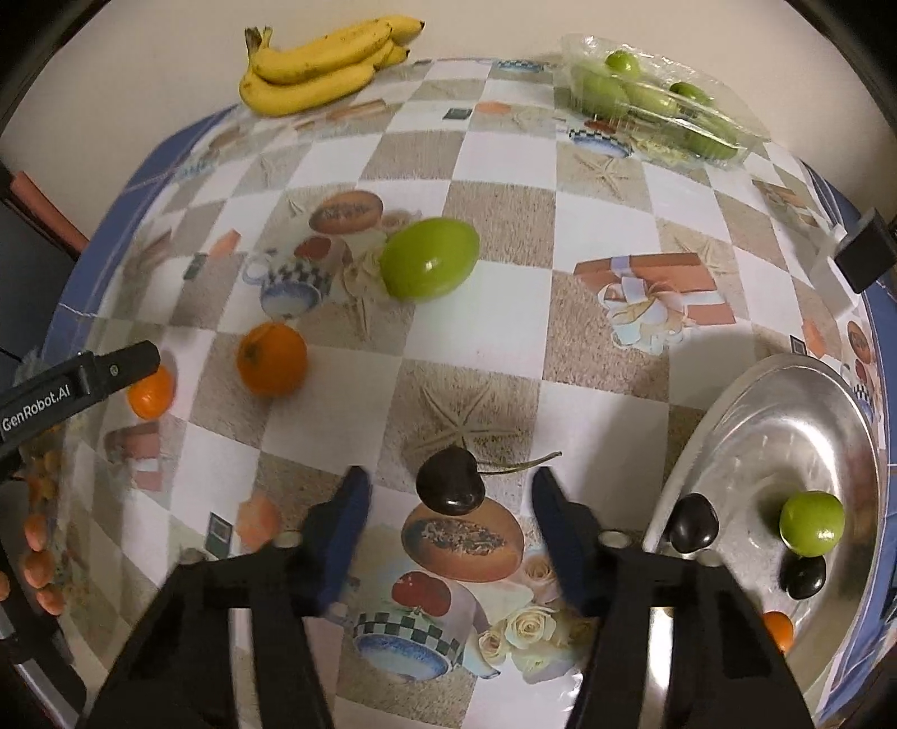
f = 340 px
Measured across, the green fruit near column 428, row 259 comes to 45 millimeters.
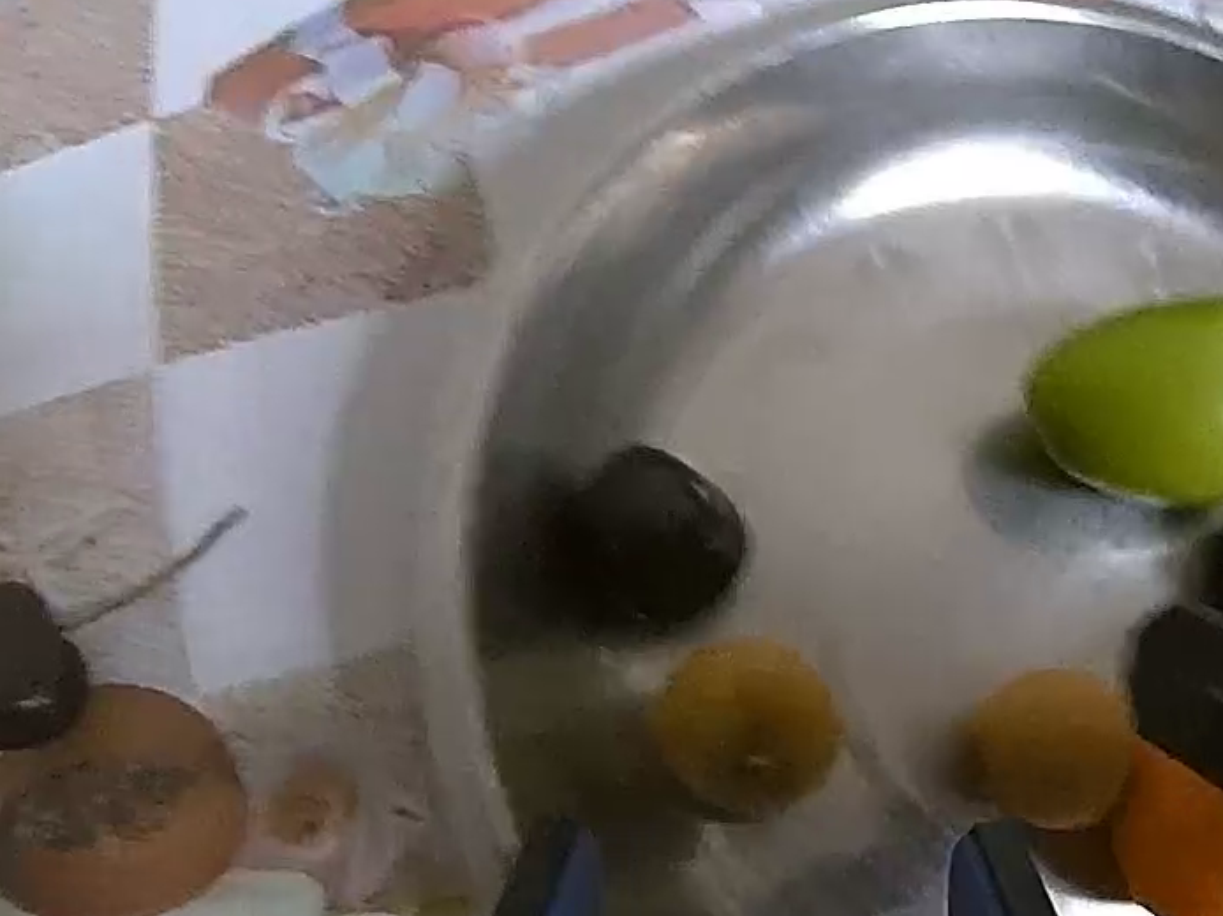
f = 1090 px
Measured across, the brown fruit near column 748, row 724 comes to 25 millimeters.
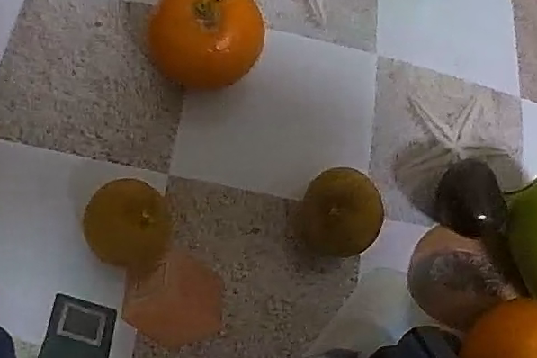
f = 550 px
Measured across, the small brownish-yellow round fruit near column 124, row 223 comes to 25 millimeters.
